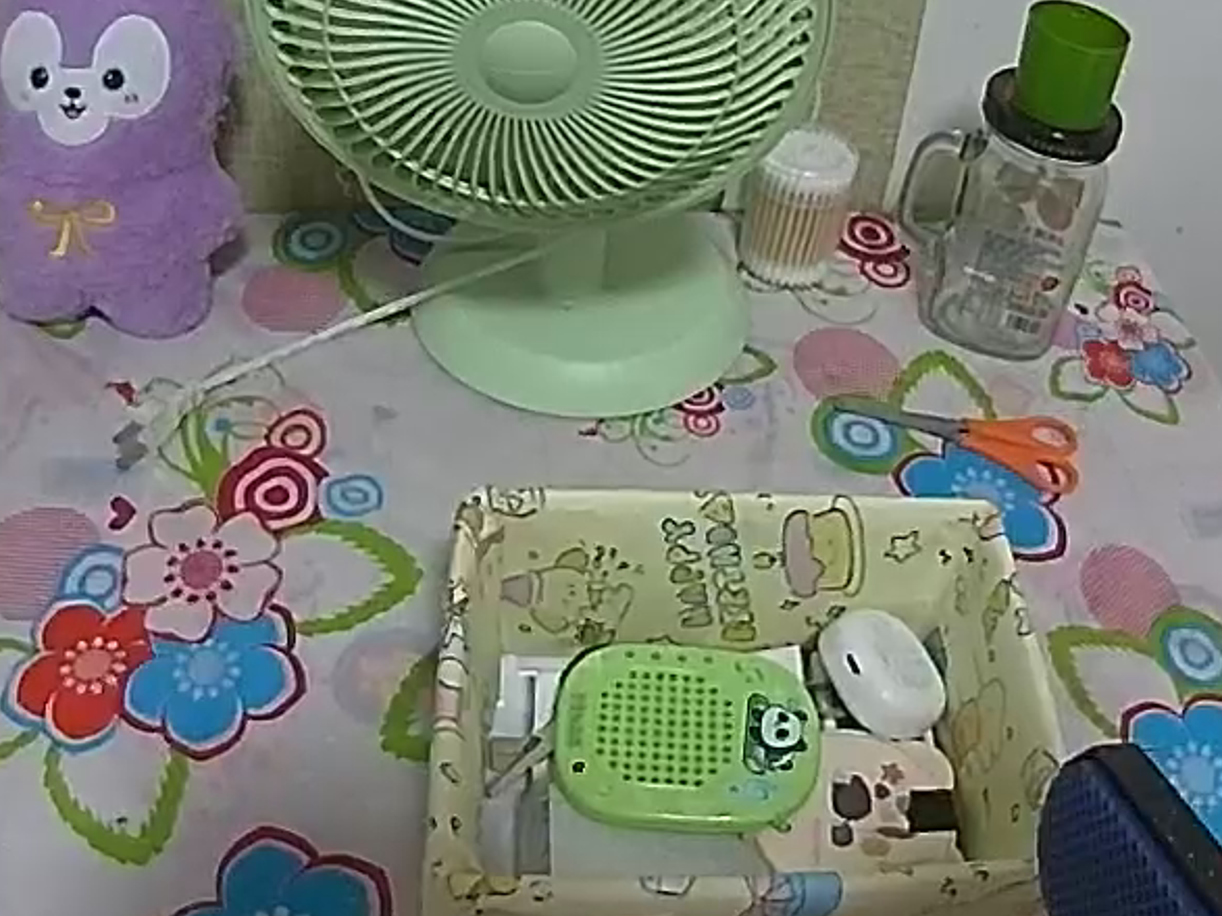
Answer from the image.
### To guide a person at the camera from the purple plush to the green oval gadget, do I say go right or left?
right

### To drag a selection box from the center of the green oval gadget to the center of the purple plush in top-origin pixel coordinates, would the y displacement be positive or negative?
negative

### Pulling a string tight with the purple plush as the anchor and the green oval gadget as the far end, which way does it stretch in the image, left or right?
right

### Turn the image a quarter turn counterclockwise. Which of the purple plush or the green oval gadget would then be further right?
the green oval gadget

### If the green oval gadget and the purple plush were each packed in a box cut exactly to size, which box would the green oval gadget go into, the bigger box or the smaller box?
the smaller box

